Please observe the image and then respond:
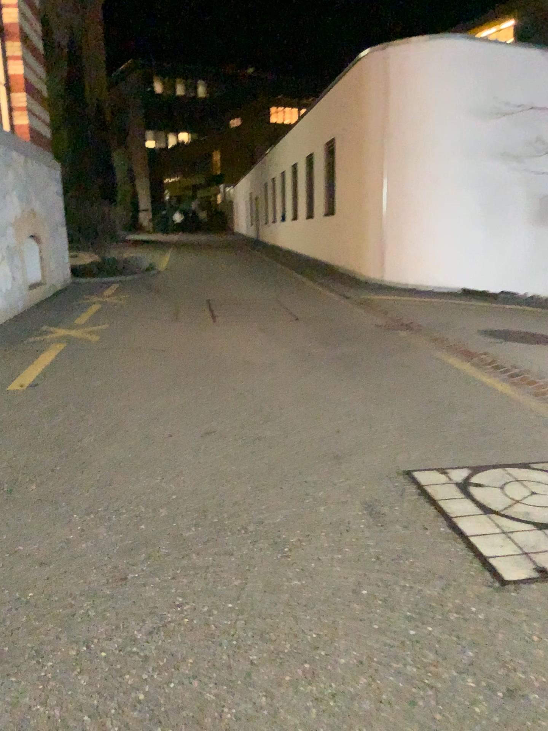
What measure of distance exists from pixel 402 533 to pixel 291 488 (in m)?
0.68

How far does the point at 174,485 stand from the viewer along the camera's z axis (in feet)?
10.5

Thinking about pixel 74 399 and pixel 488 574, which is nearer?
pixel 488 574

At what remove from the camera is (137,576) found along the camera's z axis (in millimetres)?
2391

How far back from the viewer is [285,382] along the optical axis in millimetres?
4855

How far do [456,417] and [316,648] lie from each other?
2.55 meters

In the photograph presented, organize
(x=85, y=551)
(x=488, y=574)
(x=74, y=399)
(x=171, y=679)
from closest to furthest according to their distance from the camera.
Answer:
(x=171, y=679)
(x=488, y=574)
(x=85, y=551)
(x=74, y=399)

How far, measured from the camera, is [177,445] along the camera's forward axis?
3732 millimetres

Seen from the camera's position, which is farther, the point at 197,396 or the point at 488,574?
the point at 197,396

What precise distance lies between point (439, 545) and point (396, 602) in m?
0.46

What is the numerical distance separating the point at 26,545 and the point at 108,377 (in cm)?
244

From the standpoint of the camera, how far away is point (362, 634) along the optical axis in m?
2.08

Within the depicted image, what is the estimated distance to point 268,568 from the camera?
245cm

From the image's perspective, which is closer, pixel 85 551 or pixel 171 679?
pixel 171 679

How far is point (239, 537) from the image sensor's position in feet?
8.84

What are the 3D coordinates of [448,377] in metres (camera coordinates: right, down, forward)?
(1.43, 0.16, 4.94)

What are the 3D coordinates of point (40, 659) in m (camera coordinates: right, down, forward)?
(-0.75, 0.97, 1.95)

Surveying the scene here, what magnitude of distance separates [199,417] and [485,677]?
8.76 feet

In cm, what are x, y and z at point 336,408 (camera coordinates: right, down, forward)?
(47, 37, 439)

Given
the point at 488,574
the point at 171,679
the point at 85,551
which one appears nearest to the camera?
the point at 171,679

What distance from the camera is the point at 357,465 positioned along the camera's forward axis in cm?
348

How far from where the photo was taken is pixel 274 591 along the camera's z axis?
7.56 feet

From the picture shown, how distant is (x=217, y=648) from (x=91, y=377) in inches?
131
